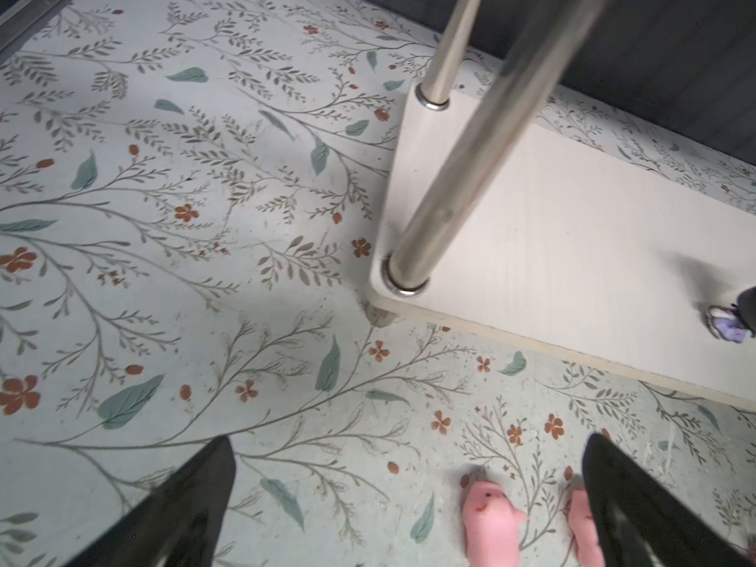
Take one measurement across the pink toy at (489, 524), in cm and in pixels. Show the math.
Actual span ≈ 3.3 cm
Edge pixels: (463, 524), (520, 524)
Span in the image = 520 - 463 = 57 px
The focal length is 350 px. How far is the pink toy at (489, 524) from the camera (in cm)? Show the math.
Depth = focal length * actual span / span in the image = 350 * 3.3 / 57 = 20.3 cm
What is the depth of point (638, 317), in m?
0.256
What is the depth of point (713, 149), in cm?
59.8
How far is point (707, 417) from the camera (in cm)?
31.8
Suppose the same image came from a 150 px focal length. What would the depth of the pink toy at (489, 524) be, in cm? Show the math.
Depth = focal length * actual span / span in the image = 150 * 3.3 / 57 = 8.7 cm
